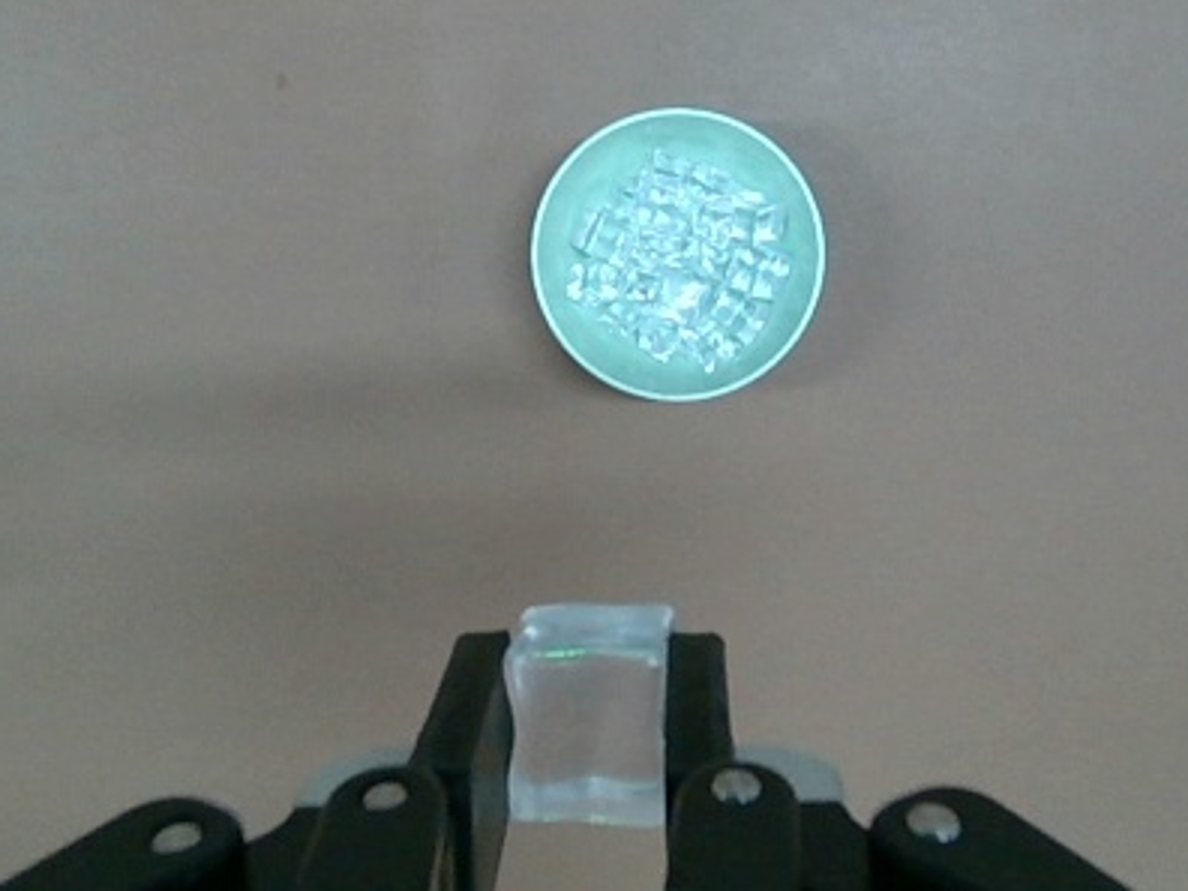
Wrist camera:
the green bowl broader than 5.7 centimeters
True or false?
true

